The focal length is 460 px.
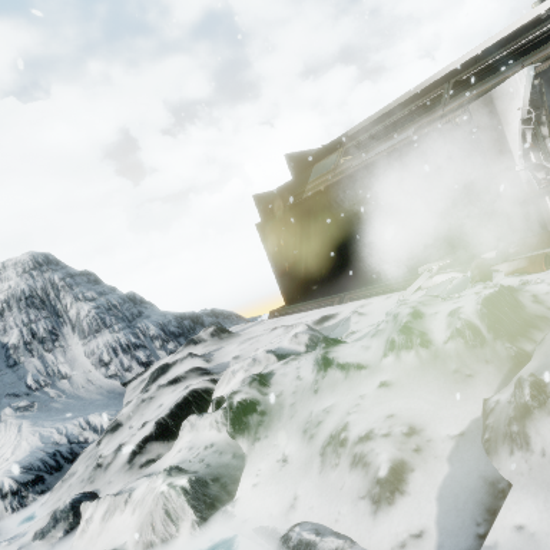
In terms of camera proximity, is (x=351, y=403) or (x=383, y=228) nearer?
(x=351, y=403)

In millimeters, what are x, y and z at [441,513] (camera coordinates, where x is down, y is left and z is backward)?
(1831, -1298, -3454)

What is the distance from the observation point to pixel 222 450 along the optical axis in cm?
622

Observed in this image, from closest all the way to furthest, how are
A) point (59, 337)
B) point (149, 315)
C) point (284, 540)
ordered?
point (284, 540) < point (59, 337) < point (149, 315)

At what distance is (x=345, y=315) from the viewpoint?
31.7ft

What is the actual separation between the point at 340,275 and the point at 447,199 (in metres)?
4.06

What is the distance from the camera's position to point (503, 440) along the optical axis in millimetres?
3629

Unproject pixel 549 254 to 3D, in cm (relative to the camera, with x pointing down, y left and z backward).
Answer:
(-29, -389, -598)

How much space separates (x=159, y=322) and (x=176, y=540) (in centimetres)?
1056

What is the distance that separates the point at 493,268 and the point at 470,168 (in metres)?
2.41

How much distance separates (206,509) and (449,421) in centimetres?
287

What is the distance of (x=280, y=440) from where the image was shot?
5740mm

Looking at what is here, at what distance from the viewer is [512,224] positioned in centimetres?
765

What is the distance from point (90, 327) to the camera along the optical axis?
14.6 meters

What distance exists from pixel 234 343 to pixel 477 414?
27.6 feet

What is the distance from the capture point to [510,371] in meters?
4.39

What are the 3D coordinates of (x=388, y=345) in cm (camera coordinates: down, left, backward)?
(86, -141, -548)

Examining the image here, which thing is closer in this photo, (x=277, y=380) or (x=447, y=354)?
(x=447, y=354)

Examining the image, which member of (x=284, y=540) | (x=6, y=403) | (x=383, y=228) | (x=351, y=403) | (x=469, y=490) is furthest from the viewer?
(x=6, y=403)

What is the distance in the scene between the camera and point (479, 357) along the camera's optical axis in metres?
4.66

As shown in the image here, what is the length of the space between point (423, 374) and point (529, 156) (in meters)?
4.80

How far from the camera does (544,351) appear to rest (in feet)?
14.1

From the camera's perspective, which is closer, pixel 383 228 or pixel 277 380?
pixel 277 380
